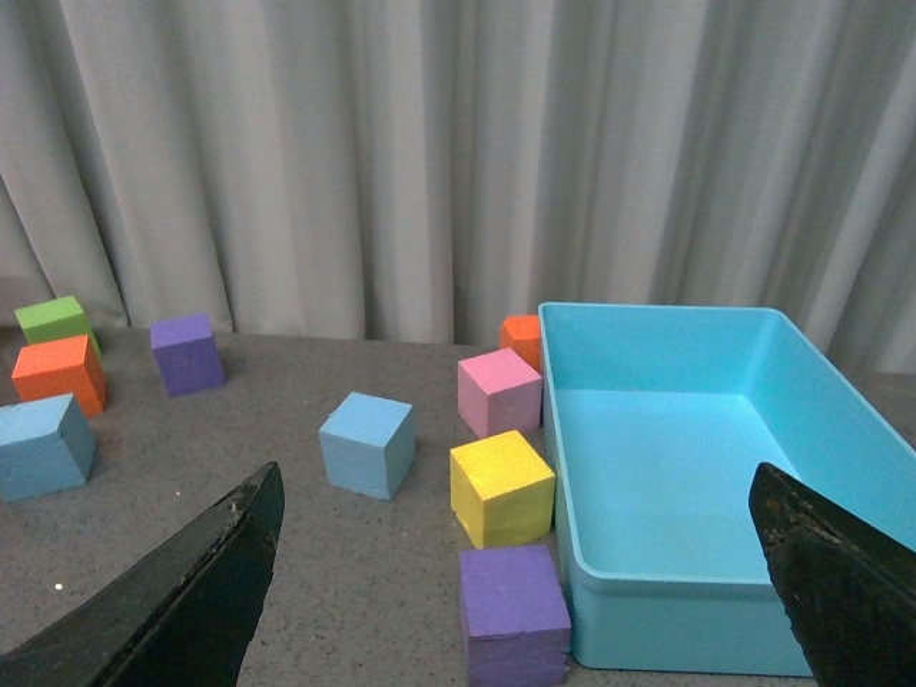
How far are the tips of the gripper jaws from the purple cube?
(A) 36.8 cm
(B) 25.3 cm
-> (B)
